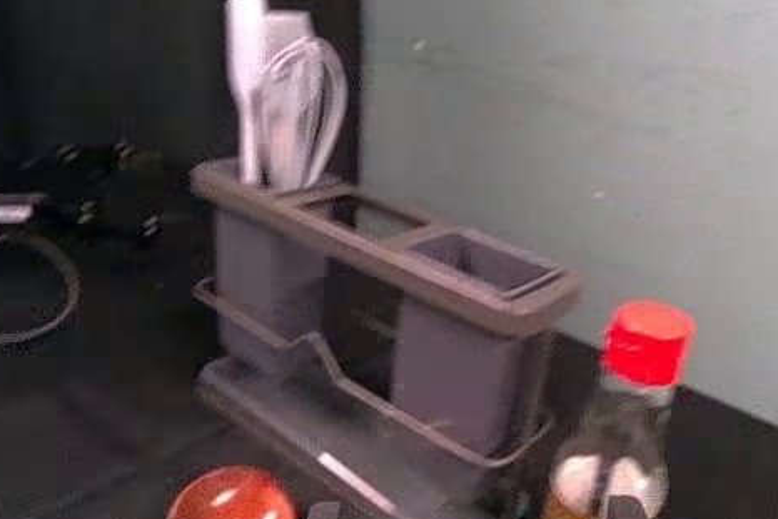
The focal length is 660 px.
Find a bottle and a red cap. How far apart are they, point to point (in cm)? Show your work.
Bottle: at (615, 456), depth ~ 26.8 cm
Red cap: at (648, 336), depth ~ 24.3 cm
Offset in the image plane ~ 5.2 cm
Depth offset = 26.8 - 24.3 = 2.5 cm
Total distance = sqrt(offset in the image plane**2 + depth offset**2) = sqrt(5.2**2 + 2.5**2) = 5.8 cm
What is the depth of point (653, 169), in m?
0.809
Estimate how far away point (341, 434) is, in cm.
42.1
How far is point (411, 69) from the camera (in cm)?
98.3
